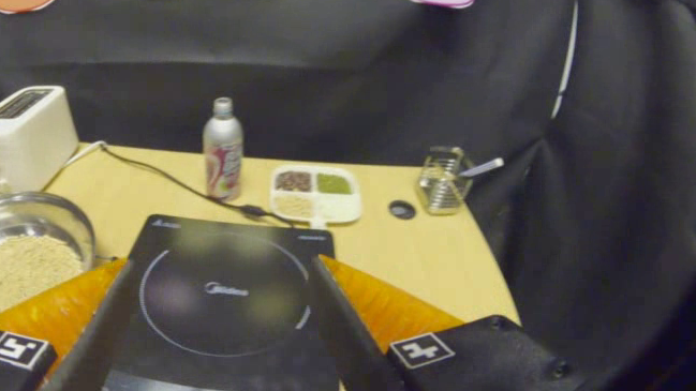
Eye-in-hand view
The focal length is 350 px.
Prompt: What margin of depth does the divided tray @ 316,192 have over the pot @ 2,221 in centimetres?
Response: Around 31.2 centimetres.

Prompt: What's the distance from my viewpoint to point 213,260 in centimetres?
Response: Around 41.5 centimetres.

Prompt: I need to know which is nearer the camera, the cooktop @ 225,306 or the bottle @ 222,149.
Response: The cooktop.

